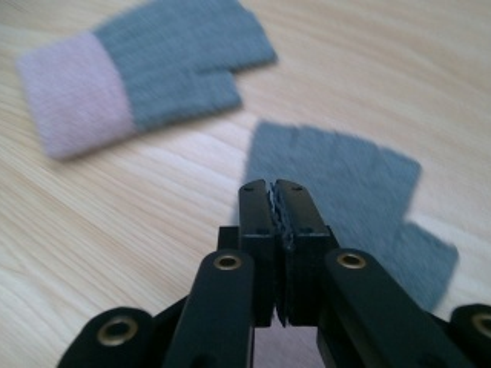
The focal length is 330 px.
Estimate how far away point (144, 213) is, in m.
0.18
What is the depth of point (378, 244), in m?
0.17
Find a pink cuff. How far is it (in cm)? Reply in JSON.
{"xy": [75, 95], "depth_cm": 19.1}
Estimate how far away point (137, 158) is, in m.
0.19
